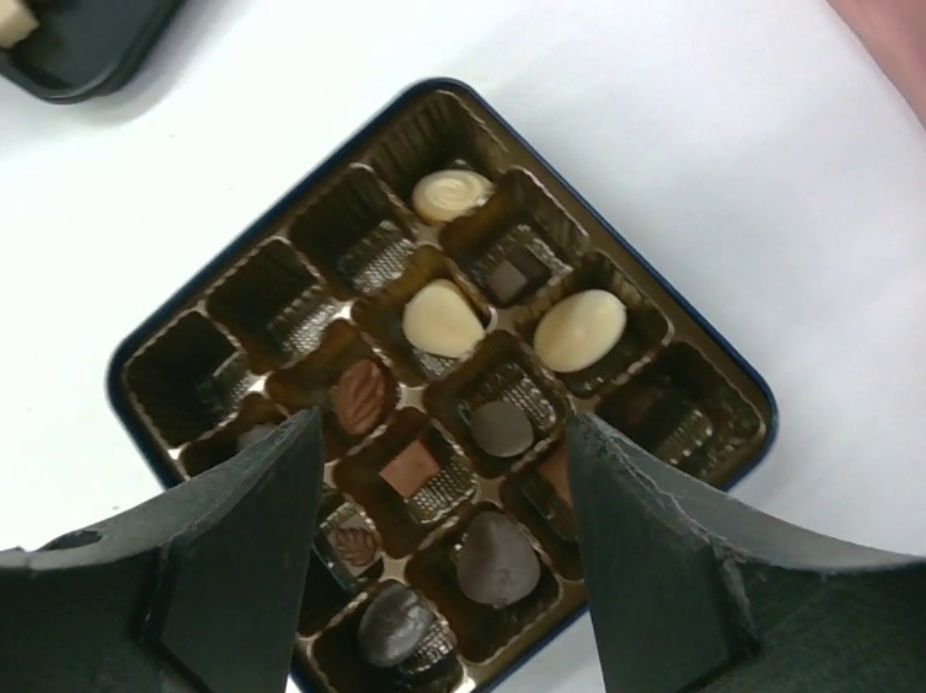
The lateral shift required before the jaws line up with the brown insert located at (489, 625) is 1.6 cm to the right.
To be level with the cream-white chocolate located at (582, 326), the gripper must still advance 7.6 cm.
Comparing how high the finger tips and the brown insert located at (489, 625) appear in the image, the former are higher.
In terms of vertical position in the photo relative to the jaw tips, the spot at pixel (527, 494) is further down.
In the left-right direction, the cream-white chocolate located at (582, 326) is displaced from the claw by 5.2 cm to the right.
